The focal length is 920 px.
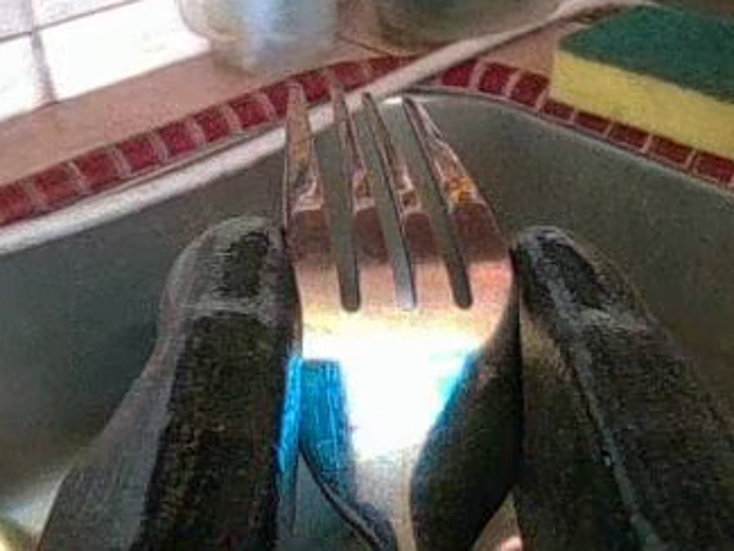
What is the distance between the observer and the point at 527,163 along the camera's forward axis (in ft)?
1.372

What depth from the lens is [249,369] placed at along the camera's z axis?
7.6cm

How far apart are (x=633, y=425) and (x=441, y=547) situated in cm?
2.9

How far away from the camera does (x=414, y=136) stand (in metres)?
0.122

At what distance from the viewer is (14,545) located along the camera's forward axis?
14.93 inches

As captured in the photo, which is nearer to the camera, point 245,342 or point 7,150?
point 245,342

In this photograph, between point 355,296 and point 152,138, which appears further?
point 152,138

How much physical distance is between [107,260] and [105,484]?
32.2cm

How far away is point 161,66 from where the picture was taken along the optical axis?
0.451 m

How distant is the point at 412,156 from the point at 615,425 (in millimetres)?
57

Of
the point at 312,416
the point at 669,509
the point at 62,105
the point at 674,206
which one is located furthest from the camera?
the point at 62,105

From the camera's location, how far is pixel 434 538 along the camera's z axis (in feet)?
0.300

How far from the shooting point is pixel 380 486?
0.092 metres

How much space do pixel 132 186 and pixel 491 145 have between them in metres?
0.168

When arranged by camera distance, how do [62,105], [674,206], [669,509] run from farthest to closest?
1. [62,105]
2. [674,206]
3. [669,509]

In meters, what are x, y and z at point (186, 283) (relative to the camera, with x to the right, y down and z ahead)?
(-0.018, 0.001, 0.093)

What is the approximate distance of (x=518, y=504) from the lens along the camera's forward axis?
0.097m

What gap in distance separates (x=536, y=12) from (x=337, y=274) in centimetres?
37.8

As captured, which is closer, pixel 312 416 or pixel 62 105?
pixel 312 416

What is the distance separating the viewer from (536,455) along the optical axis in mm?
89

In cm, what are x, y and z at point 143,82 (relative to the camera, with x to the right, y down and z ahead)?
(-11.0, -9.5, 43.9)

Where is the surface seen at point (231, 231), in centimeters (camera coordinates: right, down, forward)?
(-1.5, -0.5, 10.3)
